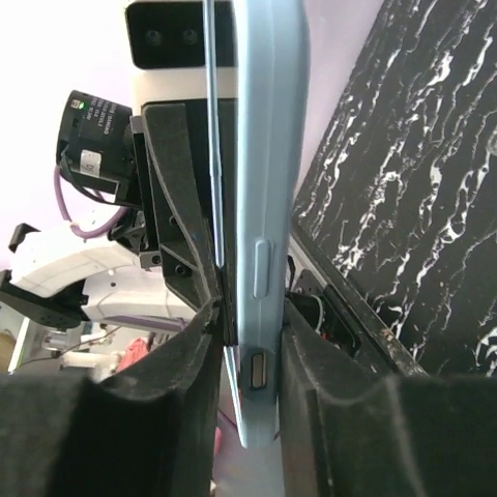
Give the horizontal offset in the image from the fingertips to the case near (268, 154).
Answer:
0.5 cm to the right
